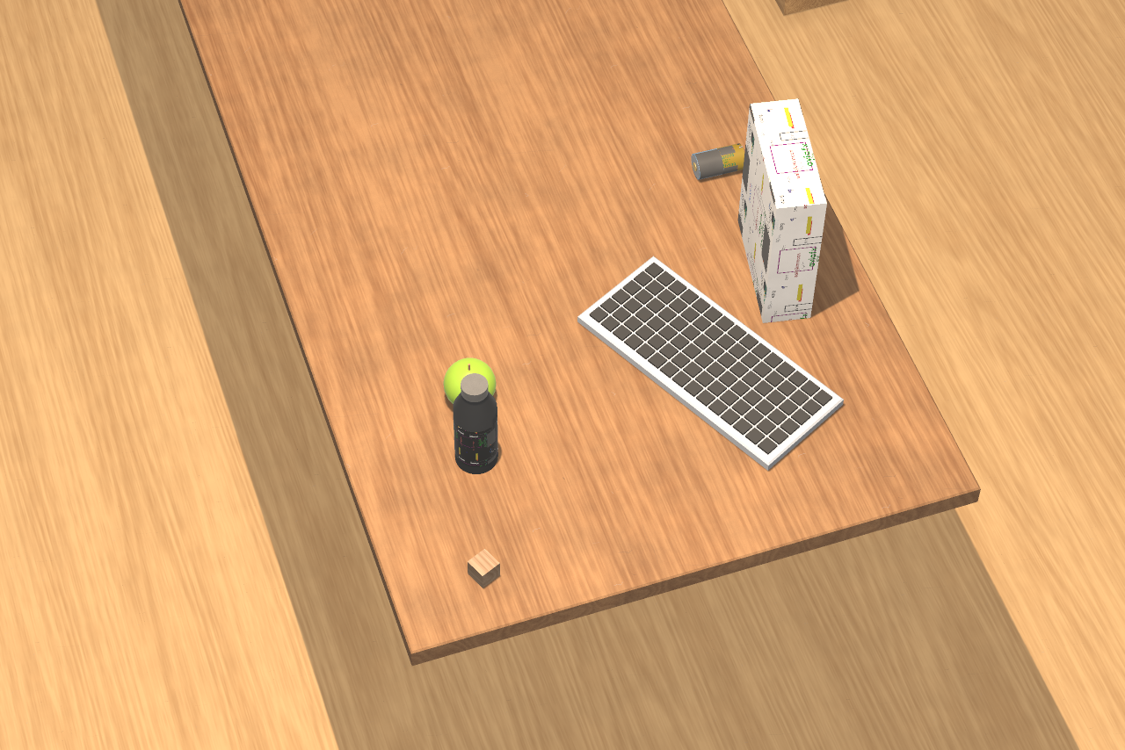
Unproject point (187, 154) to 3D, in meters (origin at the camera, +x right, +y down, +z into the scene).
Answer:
(-0.626, -0.369, 4.222)

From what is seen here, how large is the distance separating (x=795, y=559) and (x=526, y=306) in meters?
0.92

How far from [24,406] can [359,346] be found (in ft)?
3.68

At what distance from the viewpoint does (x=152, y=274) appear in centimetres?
406.8

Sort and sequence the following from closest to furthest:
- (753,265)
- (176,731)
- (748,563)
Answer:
(748,563) → (753,265) → (176,731)

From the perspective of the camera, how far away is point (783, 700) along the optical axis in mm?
3618

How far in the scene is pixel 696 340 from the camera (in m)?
2.95

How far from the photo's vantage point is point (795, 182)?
2.84 m

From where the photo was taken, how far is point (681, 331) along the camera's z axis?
2963 millimetres

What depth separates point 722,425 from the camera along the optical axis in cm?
288.4

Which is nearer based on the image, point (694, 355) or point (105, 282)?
point (694, 355)

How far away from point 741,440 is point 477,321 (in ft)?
1.16

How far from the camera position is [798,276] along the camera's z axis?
2925mm

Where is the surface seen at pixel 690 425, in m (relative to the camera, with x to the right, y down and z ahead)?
(0.147, 0.058, 2.901)

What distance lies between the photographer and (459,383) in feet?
9.42

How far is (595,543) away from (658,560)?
7.3cm

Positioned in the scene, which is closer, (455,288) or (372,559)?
(455,288)
